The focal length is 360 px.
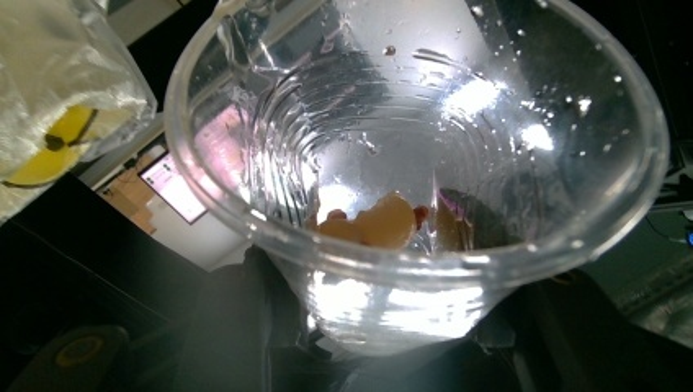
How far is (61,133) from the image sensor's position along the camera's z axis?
0.810ft

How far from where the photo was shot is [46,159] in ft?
0.82

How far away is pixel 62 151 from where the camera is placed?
25.3 cm

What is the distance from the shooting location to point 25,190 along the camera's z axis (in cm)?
25.1

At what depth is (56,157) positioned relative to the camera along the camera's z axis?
0.829ft
